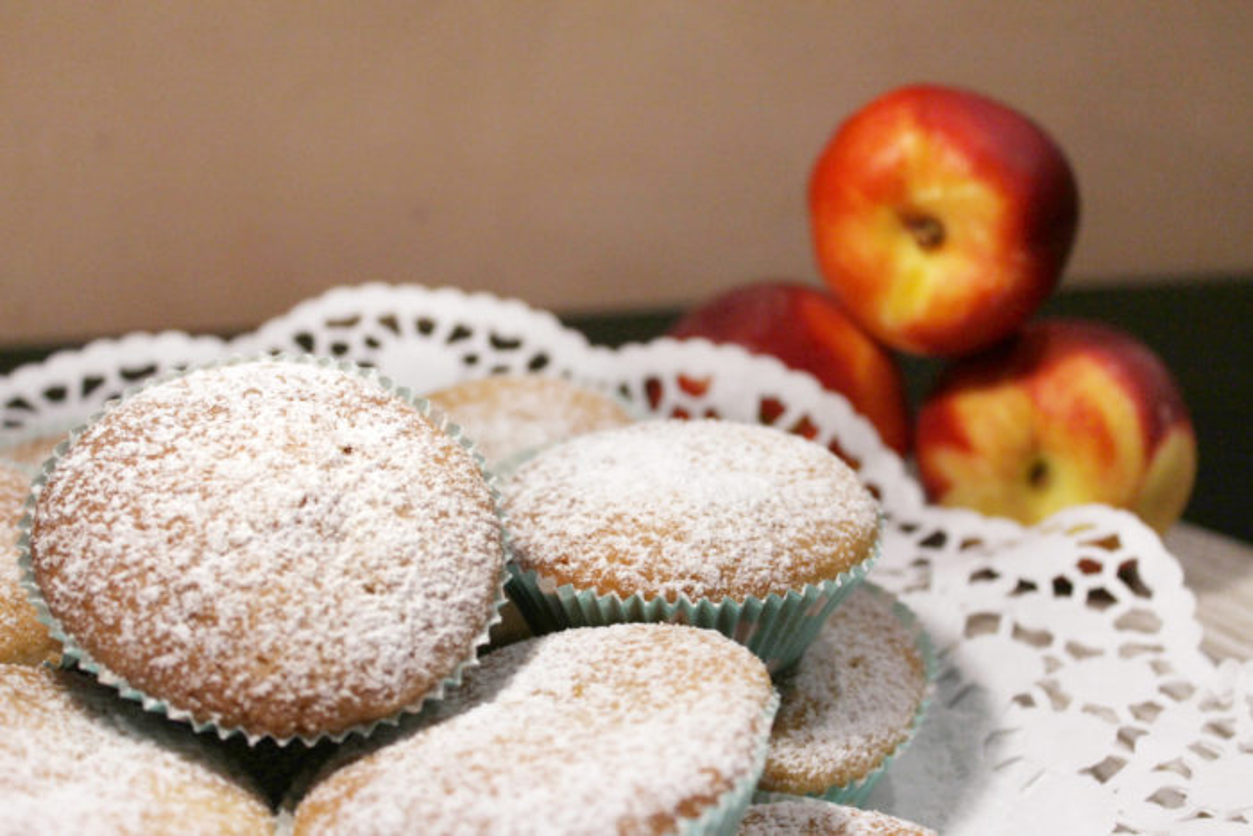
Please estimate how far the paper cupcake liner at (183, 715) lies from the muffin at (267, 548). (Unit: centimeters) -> Around 3 centimetres.
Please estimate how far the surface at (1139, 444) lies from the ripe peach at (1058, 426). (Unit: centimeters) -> Around 2 centimetres.
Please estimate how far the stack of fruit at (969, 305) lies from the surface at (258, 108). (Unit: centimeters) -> Around 24 centimetres.
